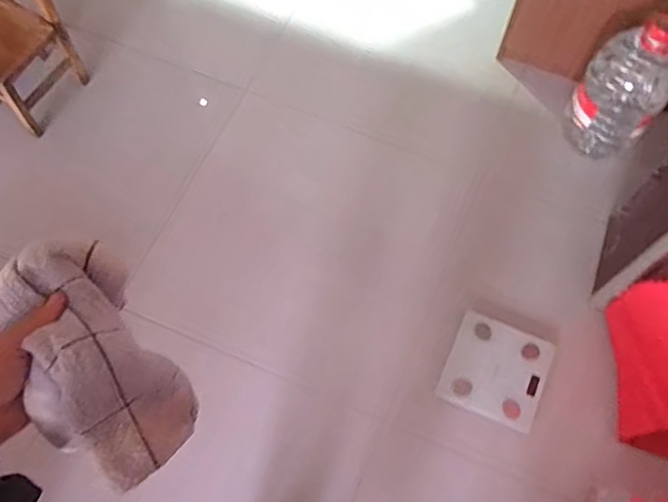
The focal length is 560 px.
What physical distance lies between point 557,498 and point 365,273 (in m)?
0.791

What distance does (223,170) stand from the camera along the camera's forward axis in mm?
1807

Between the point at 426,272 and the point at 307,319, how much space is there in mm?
372

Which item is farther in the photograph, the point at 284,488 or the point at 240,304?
the point at 240,304

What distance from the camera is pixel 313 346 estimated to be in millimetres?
1537

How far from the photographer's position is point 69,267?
1.583ft

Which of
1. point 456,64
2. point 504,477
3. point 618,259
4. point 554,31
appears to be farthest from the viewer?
point 456,64

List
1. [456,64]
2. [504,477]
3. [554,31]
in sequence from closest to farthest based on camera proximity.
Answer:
1. [504,477]
2. [554,31]
3. [456,64]

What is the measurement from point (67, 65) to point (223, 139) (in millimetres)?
545

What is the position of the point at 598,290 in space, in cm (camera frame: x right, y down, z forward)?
(73.7, 11.0, 153.7)

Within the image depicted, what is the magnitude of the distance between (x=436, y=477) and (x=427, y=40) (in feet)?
4.945

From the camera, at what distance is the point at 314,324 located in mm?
1552

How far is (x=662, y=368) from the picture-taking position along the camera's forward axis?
1419mm

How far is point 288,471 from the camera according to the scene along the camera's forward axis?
4.643ft

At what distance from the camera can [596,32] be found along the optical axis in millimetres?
1750

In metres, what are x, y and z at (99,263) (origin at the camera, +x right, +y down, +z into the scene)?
(-0.209, 0.013, 0.510)

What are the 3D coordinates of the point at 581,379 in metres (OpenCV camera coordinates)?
(0.687, 0.356, 1.510)

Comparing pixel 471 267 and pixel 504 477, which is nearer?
pixel 504 477

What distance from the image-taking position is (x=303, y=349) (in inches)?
60.42

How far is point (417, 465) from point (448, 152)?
1.217 m

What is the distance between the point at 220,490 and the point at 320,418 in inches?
12.26

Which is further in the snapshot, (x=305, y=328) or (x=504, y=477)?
(x=305, y=328)

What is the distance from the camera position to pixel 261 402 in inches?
58.84
